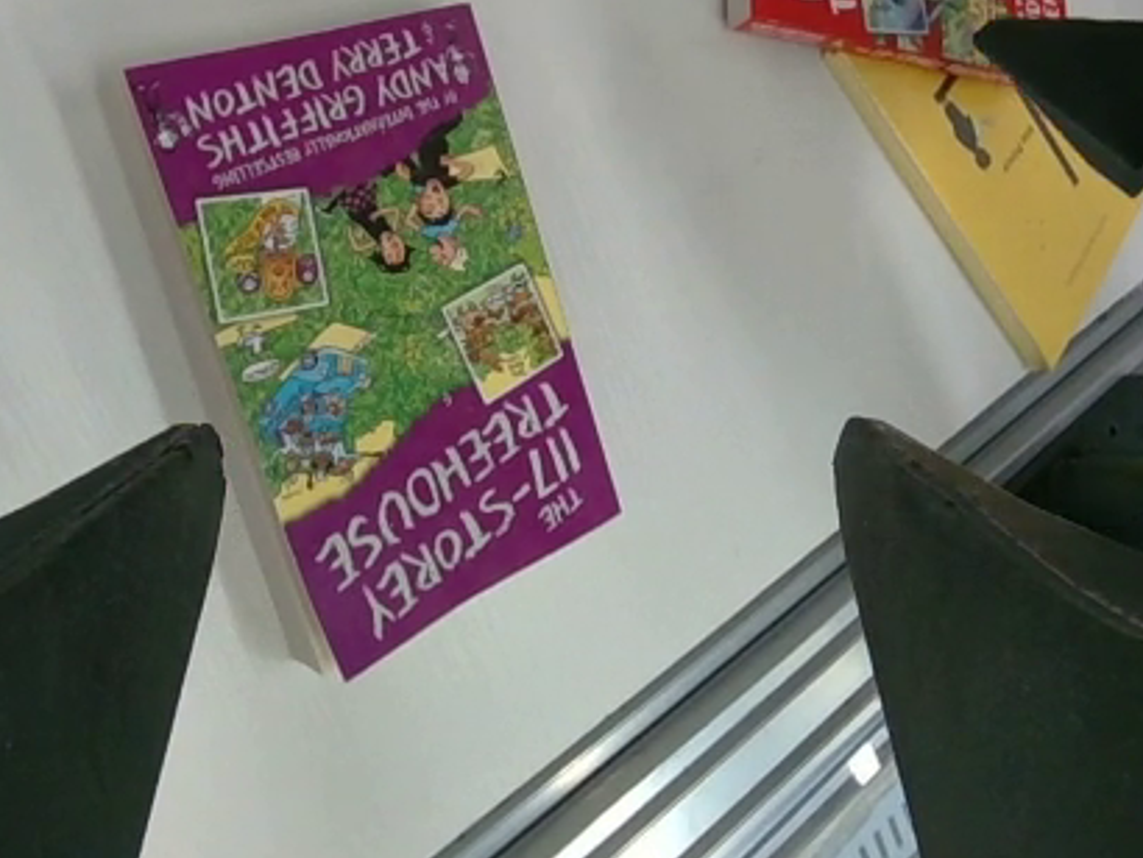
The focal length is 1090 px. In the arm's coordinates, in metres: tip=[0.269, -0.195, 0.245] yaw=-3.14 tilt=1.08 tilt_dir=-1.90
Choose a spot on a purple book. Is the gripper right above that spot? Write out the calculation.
Purple book: pixel (341, 176)
Where the gripper would land: (154, 445)
Error right in the picture ≈ 0.050 m
Error up in the picture ≈ 0.088 m
Picture right, in the arm's axes = (cos(yaw), sin(yaw)) = (cos(-3.14), sin(-3.14)) = (-1.000, -0.002)
Picture up, in the arm's axes = (-sin(yaw), cos(yaw)) = (0.002, -1.000)
Move = error right * picture right + error up * picture up = 0.050 * (-1.000, -0.002) + 0.088 * (0.002, -1.000) = (-0.050, -0.088) m
New position = tip + move = (0.269, -0.195) + (-0.050, -0.088) = (0.219, -0.283) m
Distance to move = sqrt((-0.050)^2 + (-0.088)^2) = 0.101 m
Lined up (within 0.02 m)? 0.101 >= 0.02, so no
